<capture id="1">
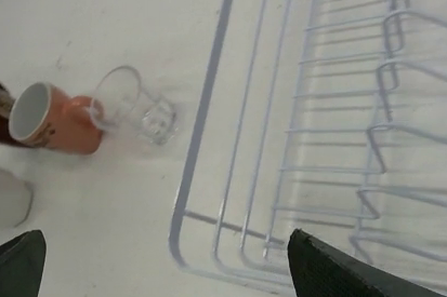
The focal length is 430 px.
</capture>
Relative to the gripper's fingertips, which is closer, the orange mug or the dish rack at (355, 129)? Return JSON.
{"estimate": "dish rack"}
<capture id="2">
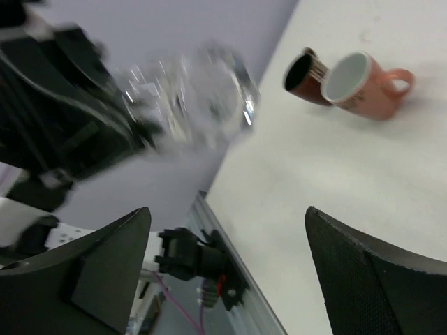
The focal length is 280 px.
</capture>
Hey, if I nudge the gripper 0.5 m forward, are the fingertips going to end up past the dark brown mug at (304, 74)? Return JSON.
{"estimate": true}
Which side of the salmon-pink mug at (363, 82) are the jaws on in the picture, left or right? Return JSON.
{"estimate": "left"}
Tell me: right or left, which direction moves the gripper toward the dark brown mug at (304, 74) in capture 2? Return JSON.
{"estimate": "right"}
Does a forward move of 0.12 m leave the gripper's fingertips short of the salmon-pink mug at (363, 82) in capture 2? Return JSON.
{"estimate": true}
